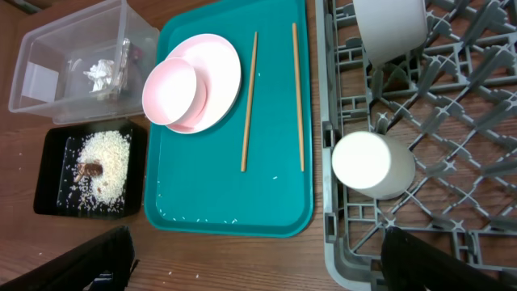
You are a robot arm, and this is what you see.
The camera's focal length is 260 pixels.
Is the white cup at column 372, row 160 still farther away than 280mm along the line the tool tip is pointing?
no

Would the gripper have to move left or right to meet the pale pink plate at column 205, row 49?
From what I can see, left.

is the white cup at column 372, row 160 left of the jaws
no

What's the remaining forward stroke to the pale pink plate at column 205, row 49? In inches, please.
About 17.0in along the axis.

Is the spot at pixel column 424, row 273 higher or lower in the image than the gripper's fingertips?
The spot at pixel column 424, row 273 is lower in the image.

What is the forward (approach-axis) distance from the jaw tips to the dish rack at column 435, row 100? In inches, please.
It's 9.5in.

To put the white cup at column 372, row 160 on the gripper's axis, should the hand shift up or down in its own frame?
Go down.

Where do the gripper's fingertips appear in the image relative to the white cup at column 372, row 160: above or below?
The gripper's fingertips appear below the white cup at column 372, row 160 in the image.

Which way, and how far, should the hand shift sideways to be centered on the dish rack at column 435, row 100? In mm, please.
It comes to 217mm right.

